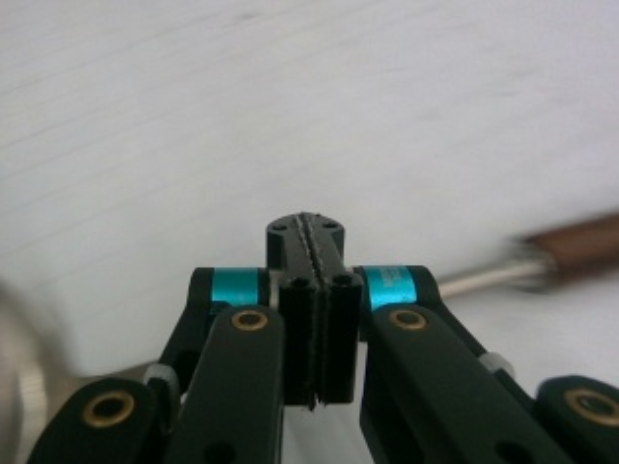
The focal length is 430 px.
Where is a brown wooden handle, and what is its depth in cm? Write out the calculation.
Position in the image: (594, 246)
Edge pixels: (599, 219), (611, 269)
Span in pixels = √((611 − 599)² + (269 − 219)²) = 51 px
Actual span ≈ 1.4 cm
Distance = focal length × actual span ÷ span in pixels = 430 × 1.4 ÷ 51 = 11.8 cm
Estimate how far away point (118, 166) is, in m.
0.17
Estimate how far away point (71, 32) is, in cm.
23.0
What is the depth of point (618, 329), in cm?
11.6
